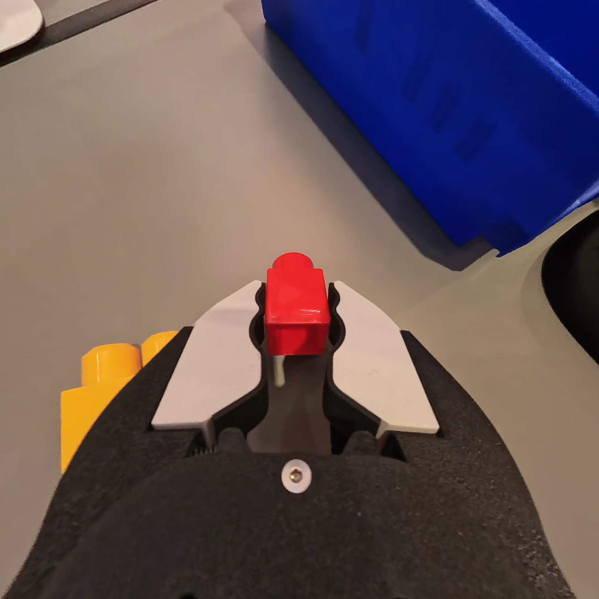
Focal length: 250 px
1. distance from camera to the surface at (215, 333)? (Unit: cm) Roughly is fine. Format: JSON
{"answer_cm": 9}
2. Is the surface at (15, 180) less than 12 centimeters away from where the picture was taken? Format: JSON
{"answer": false}
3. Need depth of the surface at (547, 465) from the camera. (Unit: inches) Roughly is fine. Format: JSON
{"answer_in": 6}
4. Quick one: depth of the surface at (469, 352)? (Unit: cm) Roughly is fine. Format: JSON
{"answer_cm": 17}
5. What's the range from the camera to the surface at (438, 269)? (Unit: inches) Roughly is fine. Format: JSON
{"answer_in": 7}
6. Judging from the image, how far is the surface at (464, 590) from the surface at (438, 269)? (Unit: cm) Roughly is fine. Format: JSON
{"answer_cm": 17}
